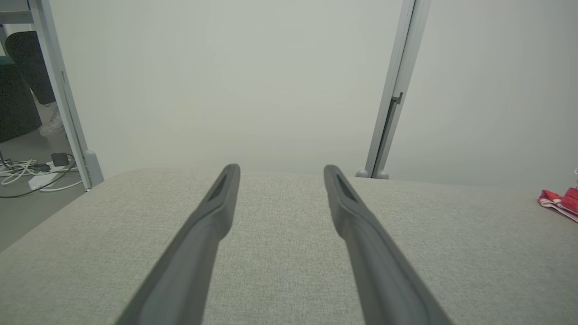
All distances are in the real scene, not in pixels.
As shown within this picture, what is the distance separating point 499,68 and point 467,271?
65.8 centimetres

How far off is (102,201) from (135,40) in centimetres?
52.9

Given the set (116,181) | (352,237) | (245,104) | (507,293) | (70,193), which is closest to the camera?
(352,237)

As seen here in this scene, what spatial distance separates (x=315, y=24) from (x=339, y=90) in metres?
0.19

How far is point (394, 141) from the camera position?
722mm

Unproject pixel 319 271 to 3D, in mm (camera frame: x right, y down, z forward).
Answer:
(33, 130, 243)

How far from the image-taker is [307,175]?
18.33 inches

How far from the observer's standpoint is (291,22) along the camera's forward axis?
1.971 feet

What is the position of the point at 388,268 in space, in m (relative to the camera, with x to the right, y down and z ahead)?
(0.027, 0.031, 0.060)

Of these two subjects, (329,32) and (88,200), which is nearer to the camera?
(88,200)

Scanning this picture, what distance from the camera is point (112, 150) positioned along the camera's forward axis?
0.80 meters

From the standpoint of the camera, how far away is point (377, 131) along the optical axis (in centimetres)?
71.2

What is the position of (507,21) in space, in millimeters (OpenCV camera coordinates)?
(585, -356, 566)

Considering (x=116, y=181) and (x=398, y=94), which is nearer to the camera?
(x=116, y=181)

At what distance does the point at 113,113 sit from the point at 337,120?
760mm

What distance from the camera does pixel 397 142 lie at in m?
0.72

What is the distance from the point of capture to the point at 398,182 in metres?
0.47

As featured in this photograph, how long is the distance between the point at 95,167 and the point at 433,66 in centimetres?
122.6

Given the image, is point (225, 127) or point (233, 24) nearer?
point (233, 24)

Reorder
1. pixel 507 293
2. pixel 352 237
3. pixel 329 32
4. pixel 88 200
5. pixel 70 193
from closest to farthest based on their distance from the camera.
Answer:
pixel 352 237 → pixel 507 293 → pixel 88 200 → pixel 329 32 → pixel 70 193

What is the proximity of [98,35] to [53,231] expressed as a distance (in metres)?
0.64

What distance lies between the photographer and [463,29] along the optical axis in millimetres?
581

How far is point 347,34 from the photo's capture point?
60.4cm
